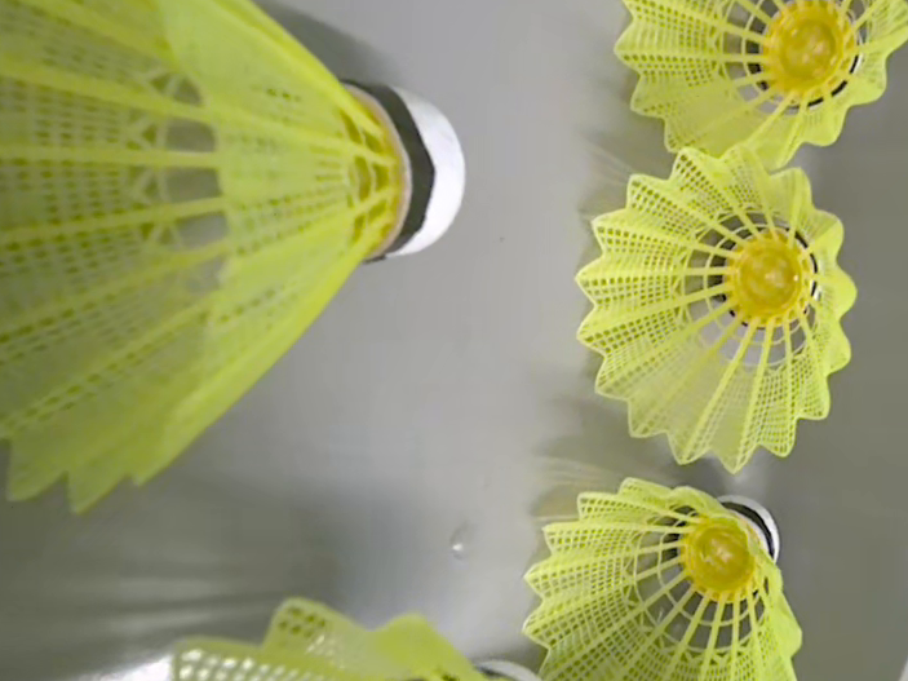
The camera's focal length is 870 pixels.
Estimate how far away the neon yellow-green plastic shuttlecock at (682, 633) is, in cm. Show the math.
True span ≈ 6.3 cm
Edges: (525, 626), (801, 639)
Span in pixels = sqrt((801 - 525)^2 + (639 - 626)^2) = 276 px
Depth = focal length * true span / span in pixels = 870 * 6.3 / 276 = 19.9 cm
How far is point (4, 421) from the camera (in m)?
0.115
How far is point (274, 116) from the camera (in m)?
0.089
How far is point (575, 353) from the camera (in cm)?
20.2
